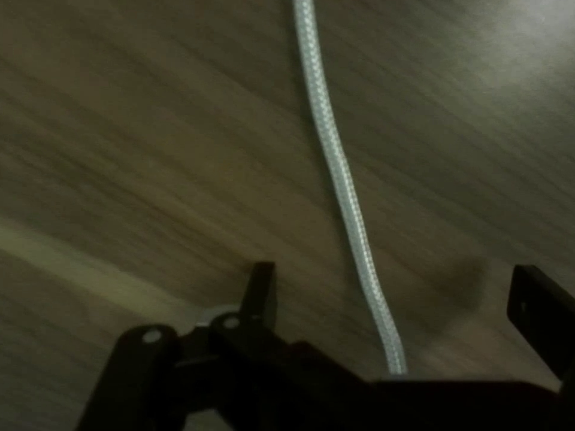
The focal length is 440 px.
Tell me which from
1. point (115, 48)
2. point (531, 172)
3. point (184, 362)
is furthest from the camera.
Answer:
point (531, 172)

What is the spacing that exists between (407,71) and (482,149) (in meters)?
0.04

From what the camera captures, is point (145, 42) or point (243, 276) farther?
point (243, 276)

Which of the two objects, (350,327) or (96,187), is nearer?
(96,187)

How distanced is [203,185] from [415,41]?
0.278ft

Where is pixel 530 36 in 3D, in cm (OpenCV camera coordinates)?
(8.2, -6.1, 14.5)

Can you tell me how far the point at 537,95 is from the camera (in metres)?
0.15

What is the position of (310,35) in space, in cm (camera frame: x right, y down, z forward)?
(0.7, -5.6, 13.7)

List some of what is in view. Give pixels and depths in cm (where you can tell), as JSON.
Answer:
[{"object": "bench", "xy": [166, 150], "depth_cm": 14.6}, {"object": "white rope", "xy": [344, 184]}]

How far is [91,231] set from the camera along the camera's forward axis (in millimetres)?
151

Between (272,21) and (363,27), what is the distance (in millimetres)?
29

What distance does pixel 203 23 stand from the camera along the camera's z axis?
136 mm

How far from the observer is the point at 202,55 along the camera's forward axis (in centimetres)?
13.9

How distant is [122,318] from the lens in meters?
0.16

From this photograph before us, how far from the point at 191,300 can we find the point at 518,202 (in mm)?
127

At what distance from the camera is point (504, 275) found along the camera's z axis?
17.0 centimetres

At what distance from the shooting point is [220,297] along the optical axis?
0.530 ft

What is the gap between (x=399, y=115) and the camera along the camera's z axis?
0.15m
